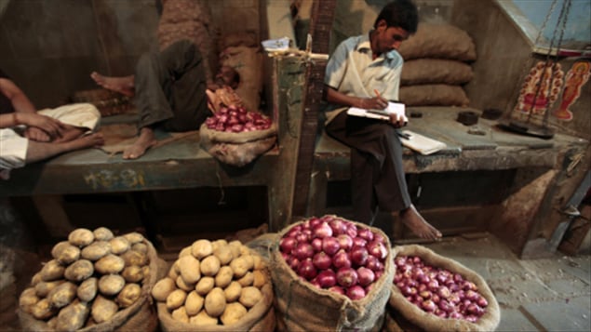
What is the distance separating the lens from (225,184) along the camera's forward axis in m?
2.14

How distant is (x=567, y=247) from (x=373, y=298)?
3093 millimetres

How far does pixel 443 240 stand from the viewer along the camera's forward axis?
10.2 feet

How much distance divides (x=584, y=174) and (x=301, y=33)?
10.2 feet

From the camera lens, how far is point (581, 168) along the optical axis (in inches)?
100

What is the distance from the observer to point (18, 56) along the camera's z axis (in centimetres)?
294

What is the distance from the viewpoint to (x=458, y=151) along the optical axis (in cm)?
228

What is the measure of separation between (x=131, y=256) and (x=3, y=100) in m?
1.82

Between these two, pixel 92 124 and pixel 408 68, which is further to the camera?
pixel 408 68

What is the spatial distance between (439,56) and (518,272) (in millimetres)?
2715

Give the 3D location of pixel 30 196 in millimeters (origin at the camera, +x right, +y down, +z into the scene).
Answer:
(-2672, 309, 2684)

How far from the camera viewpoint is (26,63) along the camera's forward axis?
299cm

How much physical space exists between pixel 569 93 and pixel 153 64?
3.89 m

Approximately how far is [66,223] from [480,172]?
179 inches

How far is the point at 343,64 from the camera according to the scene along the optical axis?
2428 mm

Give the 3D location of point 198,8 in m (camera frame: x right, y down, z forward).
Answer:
(-1.05, -1.71, 2.90)

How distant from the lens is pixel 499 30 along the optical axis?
3248 millimetres

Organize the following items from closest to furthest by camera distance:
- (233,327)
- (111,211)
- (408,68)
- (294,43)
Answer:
(233,327), (294,43), (111,211), (408,68)

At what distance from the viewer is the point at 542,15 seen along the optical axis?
288 cm

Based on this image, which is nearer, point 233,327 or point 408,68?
point 233,327

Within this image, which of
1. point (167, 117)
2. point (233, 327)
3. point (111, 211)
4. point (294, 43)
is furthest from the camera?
point (111, 211)

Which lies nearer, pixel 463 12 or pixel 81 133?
pixel 81 133

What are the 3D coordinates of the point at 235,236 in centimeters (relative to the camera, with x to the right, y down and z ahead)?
(-66, 77, 290)
